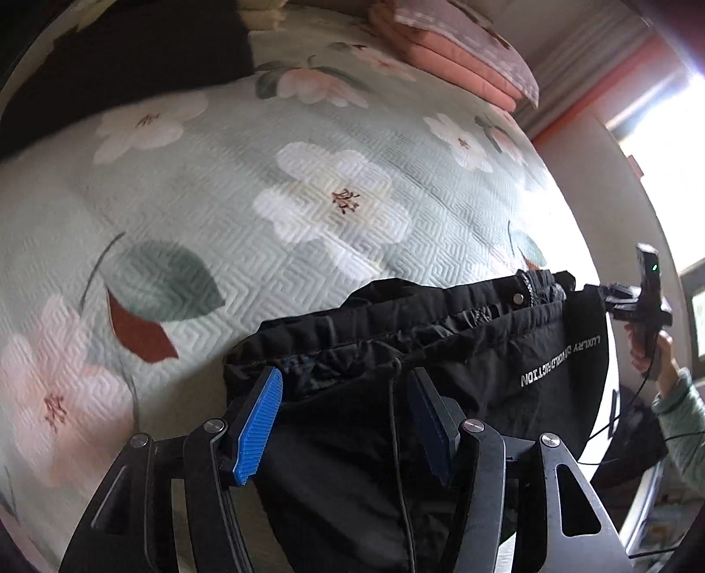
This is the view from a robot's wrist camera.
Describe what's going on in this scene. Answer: A gripper with blue pads is positioned over a black garment lying on a bed with a floral quilted cover. On the right, a person's hand holds another dark device near the garment's far end. Folded bedding sits at the far side of the bed, and bright light comes through a window.
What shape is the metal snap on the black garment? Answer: Round
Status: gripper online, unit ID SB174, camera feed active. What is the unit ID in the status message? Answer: The unit ID is SB174.
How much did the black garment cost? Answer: The photo doesn't show what the black garment cost, so I can't tell.
Please report the distance between the lens and the pale green quilted bedspread at pixel (308, 185). Round it. Answer: 31 cm
